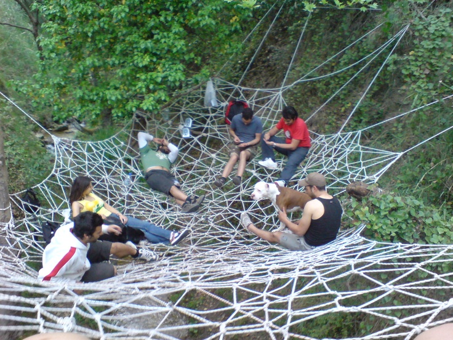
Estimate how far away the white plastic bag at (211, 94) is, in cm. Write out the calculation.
Edges: (209, 78), (211, 107)
Real size ≈ 36.6 cm
Apparent size = sqrt((211 - 209)^2 + (107 - 78)^2) = 29 px
Focal length ≈ 400 px
Distance = focal length * real size / apparent size = 400 * 36.6 / 29 = 504.8 cm
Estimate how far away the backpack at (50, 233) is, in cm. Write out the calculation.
Edges: (58, 223), (46, 243)
Real size ≈ 17.4 cm
Apparent size = sqrt((58 - 46)^2 + (243 - 223)^2) = 23 px
Distance = focal length * real size / apparent size = 400 * 17.4 / 23 = 302.6 cm
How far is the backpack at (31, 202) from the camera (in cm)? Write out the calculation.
Edges: (25, 191), (36, 212)
Real size ≈ 21.3 cm
Apparent size = sqrt((36 - 25)^2 + (212 - 191)^2) = 24 px
Distance = focal length * real size / apparent size = 400 * 21.3 / 24 = 355.0 cm
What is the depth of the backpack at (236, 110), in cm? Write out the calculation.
Edges: (225, 123), (247, 102)
Real size ≈ 35.7 cm
Apparent size = sqrt((247 - 225)^2 + (123 - 102)^2) = 30 px
Distance = focal length * real size / apparent size = 400 * 35.7 / 30 = 476.0 cm
